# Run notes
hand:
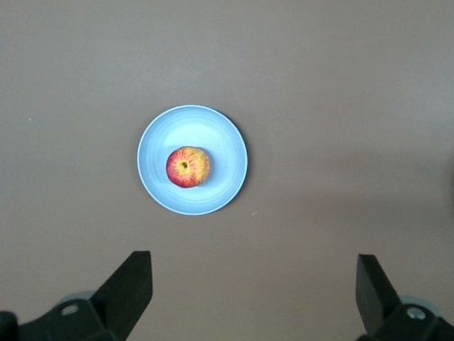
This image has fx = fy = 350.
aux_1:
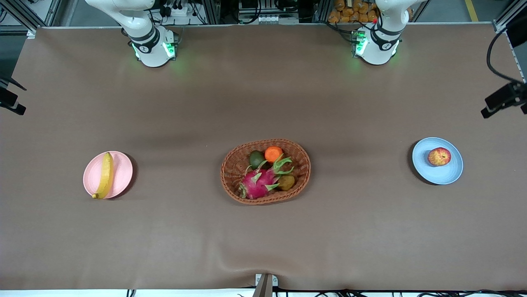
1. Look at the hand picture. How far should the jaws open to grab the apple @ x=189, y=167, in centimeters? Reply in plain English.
Best guess: 7.6cm.
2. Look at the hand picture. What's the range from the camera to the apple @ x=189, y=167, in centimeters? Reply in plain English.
Roughly 59.2cm.
